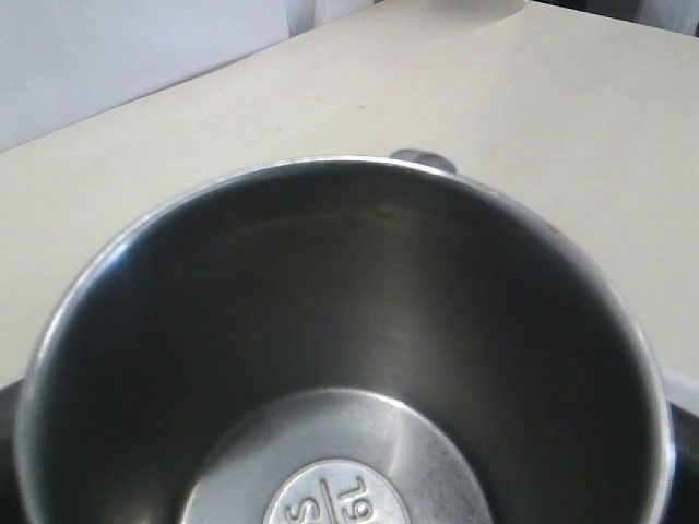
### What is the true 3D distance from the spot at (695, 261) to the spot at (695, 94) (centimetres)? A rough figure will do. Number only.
24

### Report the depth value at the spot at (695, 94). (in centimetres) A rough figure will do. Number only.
44

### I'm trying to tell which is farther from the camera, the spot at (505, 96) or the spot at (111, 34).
spot at (505, 96)

